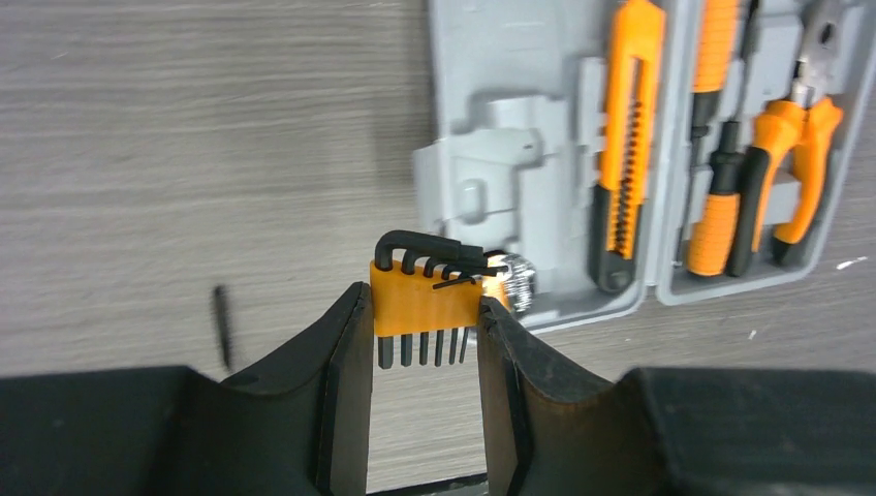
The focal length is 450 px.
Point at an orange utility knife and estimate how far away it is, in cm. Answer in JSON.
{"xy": [636, 118], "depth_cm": 23.0}
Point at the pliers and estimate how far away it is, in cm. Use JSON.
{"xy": [798, 119], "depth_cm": 24.7}
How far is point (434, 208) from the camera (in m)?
0.221
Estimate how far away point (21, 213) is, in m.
0.208
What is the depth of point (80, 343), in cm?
23.8
